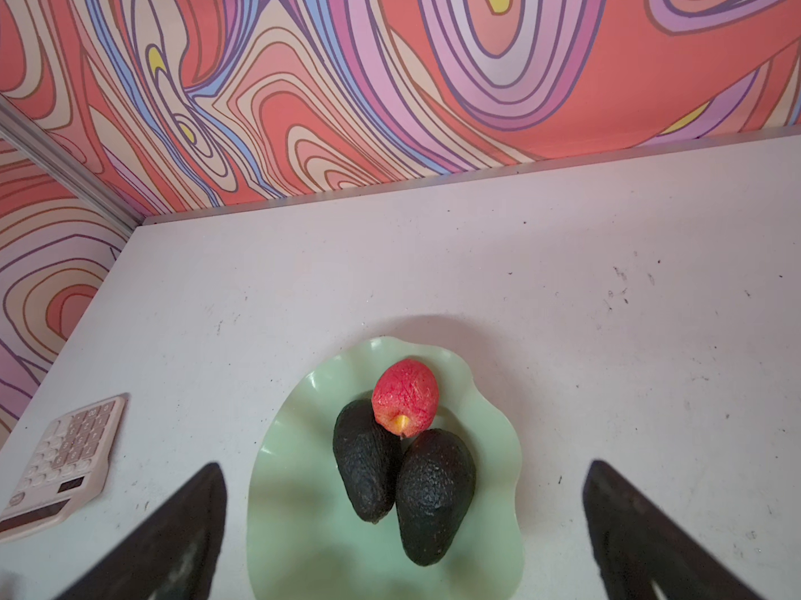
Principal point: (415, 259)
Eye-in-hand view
With the camera at the origin and axes x right, y down, z forward, what are the coordinates of the small red apple in metres? Answer: (0.006, 0.094, 0.309)
What would the coordinates of the avocado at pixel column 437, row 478 be in the camera's reference frame (x right, y down, z forward), in metres? Answer: (0.029, 0.150, 0.285)
